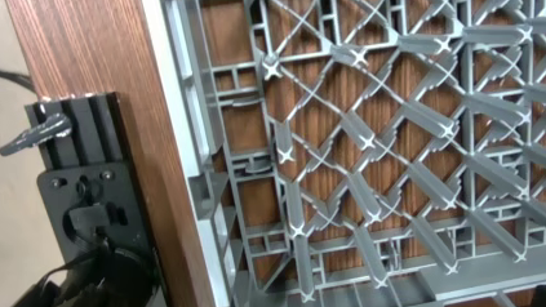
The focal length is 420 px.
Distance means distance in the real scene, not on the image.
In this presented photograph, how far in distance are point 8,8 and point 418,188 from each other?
1.150 feet

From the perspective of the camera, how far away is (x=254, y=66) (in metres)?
0.326

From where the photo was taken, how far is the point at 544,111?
33.8cm

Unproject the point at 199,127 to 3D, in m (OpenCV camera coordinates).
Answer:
(-0.047, -0.017, 0.283)

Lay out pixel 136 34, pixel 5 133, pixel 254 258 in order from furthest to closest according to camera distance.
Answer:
pixel 5 133 → pixel 254 258 → pixel 136 34

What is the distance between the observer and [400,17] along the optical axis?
1.033ft

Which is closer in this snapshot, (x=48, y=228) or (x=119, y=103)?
(x=119, y=103)

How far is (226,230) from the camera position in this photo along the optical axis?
308 millimetres

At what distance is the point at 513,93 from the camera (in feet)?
1.079

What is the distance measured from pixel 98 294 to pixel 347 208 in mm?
298

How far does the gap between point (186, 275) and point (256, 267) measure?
0.066 meters

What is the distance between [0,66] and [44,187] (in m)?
0.973

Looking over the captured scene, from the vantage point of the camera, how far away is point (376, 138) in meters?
0.349

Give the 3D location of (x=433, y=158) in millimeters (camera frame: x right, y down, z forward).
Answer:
(141, 4, 355)

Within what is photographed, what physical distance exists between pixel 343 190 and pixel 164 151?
0.153 m

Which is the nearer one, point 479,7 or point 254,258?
point 479,7

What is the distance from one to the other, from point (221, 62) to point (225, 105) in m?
0.033

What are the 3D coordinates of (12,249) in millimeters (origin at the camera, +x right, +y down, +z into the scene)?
(-731, 273, 1278)

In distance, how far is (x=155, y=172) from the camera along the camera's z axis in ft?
1.203

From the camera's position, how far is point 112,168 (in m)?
0.339

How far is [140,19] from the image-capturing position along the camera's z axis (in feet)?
1.092

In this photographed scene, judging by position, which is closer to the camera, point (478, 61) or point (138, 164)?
point (478, 61)

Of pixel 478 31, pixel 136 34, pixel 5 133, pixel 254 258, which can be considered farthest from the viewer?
pixel 5 133
